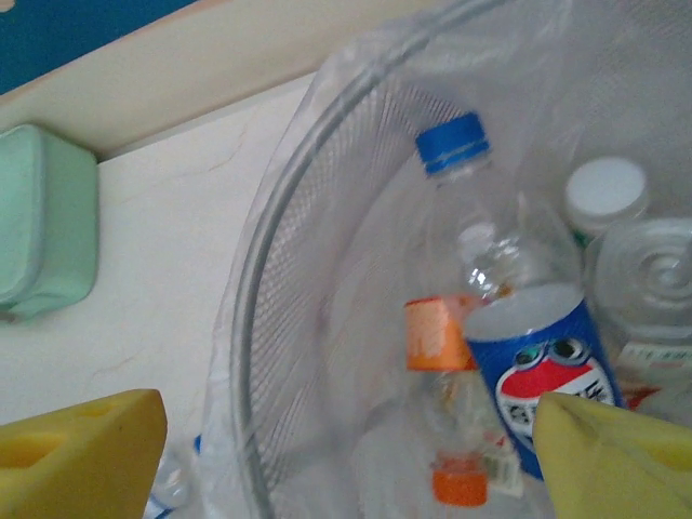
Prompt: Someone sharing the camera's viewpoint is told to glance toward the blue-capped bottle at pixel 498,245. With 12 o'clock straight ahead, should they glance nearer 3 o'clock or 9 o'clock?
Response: 3 o'clock

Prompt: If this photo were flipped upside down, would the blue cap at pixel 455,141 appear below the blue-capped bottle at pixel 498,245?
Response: Yes

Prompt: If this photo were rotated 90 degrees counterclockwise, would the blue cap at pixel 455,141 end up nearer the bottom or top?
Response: Top

